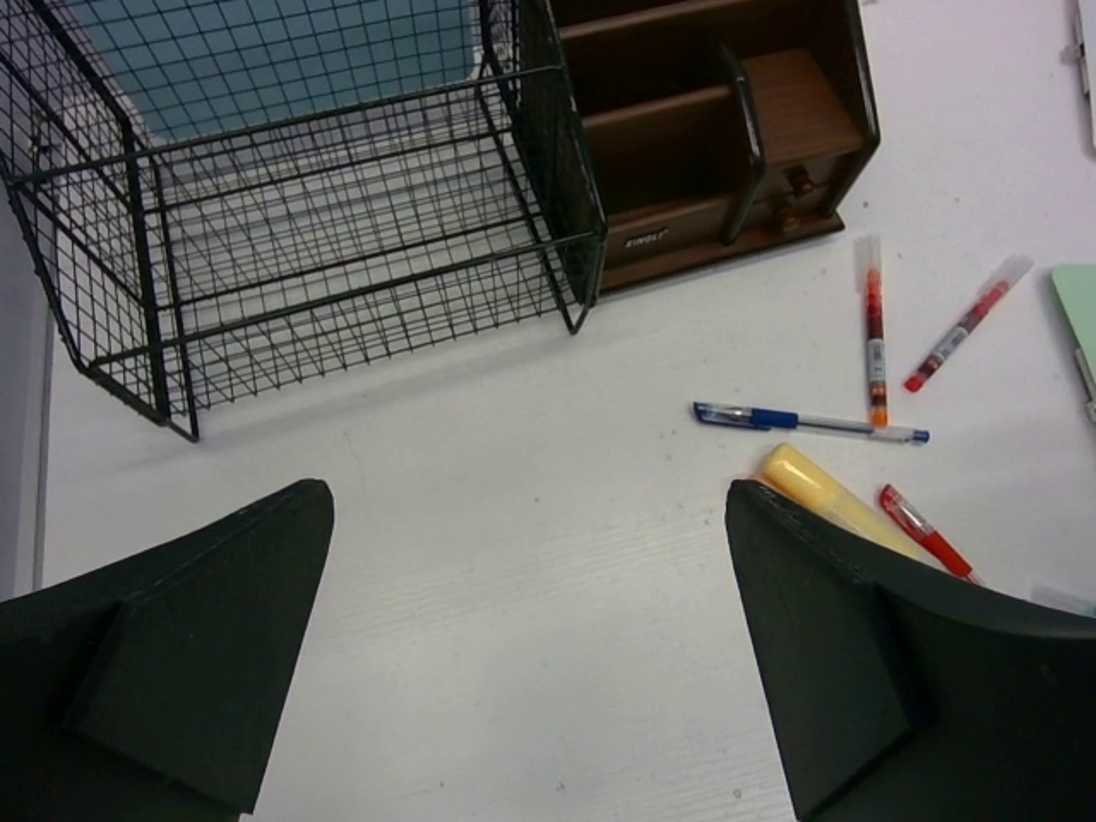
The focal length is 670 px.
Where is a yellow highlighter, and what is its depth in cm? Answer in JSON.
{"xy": [790, 471], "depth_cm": 39.3}
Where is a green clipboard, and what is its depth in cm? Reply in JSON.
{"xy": [1067, 286], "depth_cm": 46.3}
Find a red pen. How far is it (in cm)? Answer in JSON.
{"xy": [915, 526], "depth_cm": 39.6}
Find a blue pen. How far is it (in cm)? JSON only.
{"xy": [709, 411], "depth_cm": 41.8}
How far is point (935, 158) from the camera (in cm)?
50.3
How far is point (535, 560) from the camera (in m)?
0.389
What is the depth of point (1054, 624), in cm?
6.6
